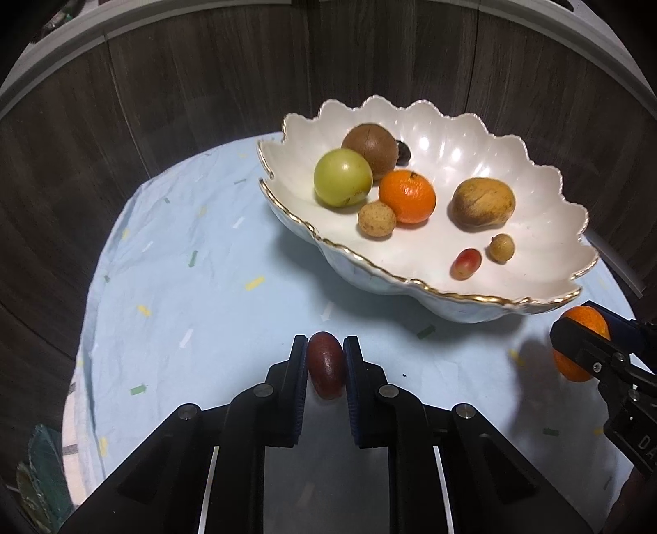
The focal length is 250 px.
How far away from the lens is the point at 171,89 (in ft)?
0.890

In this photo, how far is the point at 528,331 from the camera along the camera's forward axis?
5.48 inches

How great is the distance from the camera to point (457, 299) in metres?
0.088

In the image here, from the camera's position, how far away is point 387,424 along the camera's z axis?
2.63 inches

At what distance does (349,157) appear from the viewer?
17.6cm

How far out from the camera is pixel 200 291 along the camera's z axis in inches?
6.53

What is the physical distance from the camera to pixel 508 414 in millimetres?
108

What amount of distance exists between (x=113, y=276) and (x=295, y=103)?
0.555 m

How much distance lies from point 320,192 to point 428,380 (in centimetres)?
14.9

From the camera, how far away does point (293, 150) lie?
0.193 m

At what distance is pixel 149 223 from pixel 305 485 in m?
0.264

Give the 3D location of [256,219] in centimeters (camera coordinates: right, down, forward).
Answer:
(-6.0, -5.2, 21.1)

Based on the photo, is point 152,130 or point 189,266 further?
point 152,130

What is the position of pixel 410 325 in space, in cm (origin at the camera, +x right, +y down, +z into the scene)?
(5.3, 2.9, 15.1)

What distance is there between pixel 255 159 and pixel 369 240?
0.196m

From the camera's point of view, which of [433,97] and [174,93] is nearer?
[174,93]

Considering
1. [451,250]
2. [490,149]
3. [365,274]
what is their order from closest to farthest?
[365,274], [451,250], [490,149]
